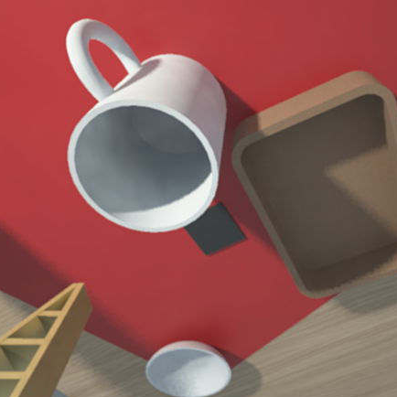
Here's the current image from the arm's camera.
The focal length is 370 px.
claw tip to the bowl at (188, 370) distance (cm): 40.7
forward gap from the fingertips along the tool axis to the tray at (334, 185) (cm): 21.1
the mug approach depth from fingertips (cm): 20.1
the mug lateral position vs fingertips (cm; use signs: + is right): -9.1
